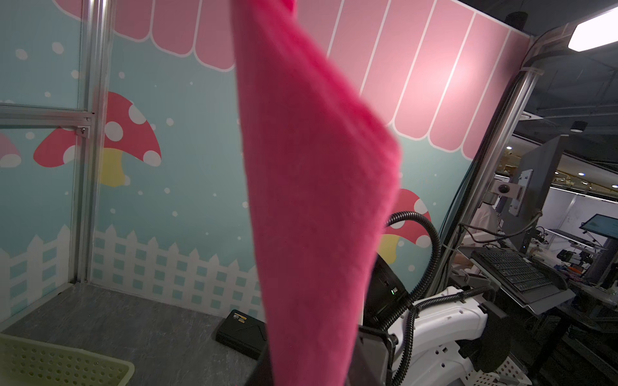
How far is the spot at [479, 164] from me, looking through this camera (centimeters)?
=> 59.4 centimetres.
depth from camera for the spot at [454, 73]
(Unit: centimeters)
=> 55.3 centimetres.
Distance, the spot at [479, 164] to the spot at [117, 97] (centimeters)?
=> 96.6 centimetres.
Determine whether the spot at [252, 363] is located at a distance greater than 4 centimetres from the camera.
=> Yep.
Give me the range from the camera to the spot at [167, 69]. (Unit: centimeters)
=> 53.0 centimetres.
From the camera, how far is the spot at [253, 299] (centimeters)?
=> 67.9 centimetres.
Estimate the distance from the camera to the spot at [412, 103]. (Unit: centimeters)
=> 56.3 centimetres.
